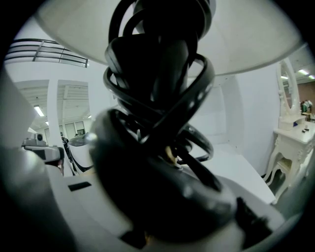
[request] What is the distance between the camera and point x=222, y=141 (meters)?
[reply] 0.550m
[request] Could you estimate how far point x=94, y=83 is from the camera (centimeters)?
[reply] 105.8cm
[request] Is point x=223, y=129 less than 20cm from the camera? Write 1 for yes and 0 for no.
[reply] 0
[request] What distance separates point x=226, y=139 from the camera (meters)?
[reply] 0.527m
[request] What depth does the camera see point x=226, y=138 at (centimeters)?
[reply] 53.1cm
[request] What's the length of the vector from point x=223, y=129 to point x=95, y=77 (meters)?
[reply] 2.126m
